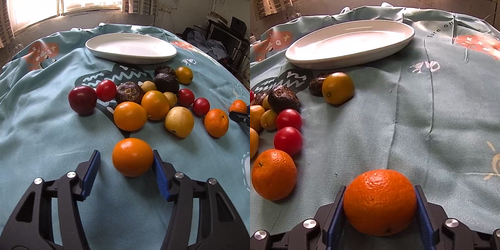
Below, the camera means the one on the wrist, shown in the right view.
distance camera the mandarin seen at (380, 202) 8.7 centimeters.
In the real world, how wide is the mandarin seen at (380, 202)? 4.2 centimeters.
